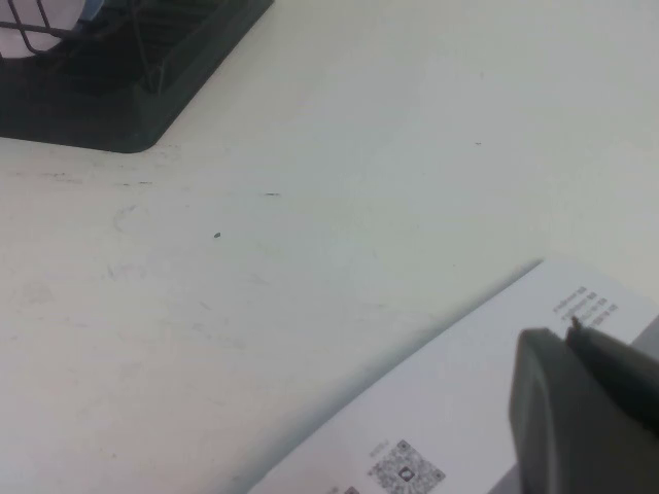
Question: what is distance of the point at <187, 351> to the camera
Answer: 28.3 centimetres.

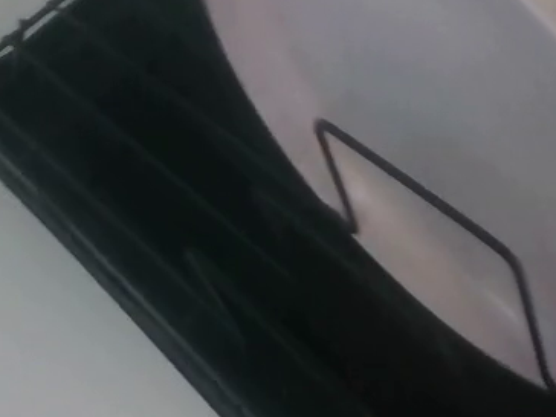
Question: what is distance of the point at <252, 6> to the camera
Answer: 32.7 centimetres.

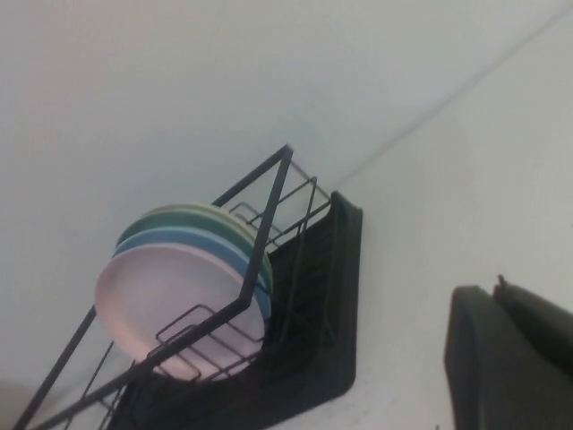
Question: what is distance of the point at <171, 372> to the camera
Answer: 60.2 centimetres.

